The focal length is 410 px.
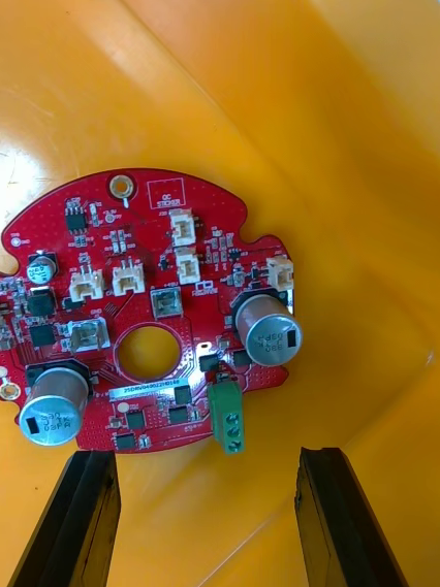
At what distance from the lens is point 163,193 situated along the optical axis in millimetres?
106

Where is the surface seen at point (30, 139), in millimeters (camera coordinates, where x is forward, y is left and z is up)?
(111, 54, 44)

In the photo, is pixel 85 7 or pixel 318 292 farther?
pixel 318 292

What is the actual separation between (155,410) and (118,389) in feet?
0.05

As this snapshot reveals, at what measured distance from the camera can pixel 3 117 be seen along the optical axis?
0.11m

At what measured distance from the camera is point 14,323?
0.363 ft

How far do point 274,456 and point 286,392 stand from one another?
0.080ft

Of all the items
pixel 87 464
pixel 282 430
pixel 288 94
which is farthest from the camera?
pixel 282 430

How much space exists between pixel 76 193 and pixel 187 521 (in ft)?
0.39

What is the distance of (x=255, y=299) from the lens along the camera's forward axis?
118mm

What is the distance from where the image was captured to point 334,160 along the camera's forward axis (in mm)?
125

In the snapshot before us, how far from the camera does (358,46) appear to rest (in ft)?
0.40

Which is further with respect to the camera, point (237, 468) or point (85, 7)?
point (237, 468)

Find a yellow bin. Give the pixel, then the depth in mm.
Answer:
[367,136], 126 mm

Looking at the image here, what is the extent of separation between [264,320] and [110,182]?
54mm

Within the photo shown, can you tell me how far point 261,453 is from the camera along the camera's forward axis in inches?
5.71

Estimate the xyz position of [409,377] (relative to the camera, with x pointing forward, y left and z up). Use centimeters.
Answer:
(14.7, -6.7, -3.0)

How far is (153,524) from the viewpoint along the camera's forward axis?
5.69 inches

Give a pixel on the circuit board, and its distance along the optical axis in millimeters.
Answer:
[138,307], 116 millimeters
